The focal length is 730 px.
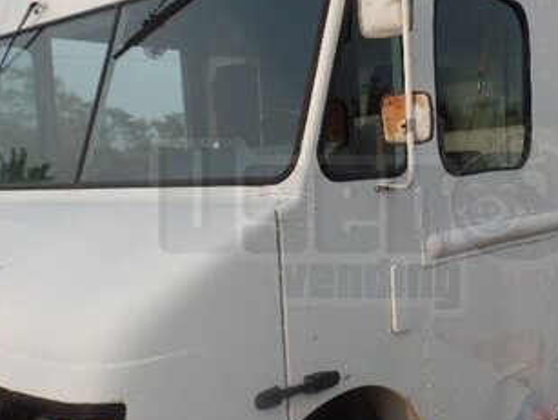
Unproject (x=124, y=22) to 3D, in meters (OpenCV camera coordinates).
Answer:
(-0.60, -0.75, 3.05)

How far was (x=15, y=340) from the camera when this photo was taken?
2118 mm

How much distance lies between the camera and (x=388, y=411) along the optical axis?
2807mm

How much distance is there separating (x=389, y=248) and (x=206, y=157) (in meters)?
0.72

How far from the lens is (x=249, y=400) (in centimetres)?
222

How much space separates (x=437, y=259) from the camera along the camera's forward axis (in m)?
2.77

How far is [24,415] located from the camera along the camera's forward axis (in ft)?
6.98

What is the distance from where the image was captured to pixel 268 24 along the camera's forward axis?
259 cm

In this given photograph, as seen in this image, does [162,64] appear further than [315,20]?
Yes

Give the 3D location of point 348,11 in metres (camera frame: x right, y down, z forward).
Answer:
(0.23, -0.66, 2.44)

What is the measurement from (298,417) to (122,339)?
69 centimetres

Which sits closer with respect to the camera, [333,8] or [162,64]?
[333,8]

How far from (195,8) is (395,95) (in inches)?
33.4

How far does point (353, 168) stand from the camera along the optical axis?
2.50 m

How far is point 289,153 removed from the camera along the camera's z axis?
2.39 m

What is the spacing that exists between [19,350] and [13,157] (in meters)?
1.50

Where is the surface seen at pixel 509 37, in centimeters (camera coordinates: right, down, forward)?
(104, -78, 321)

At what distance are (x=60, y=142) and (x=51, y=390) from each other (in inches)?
55.6

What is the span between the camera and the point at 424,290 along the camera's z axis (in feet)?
9.05

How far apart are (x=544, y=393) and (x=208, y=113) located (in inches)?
81.0
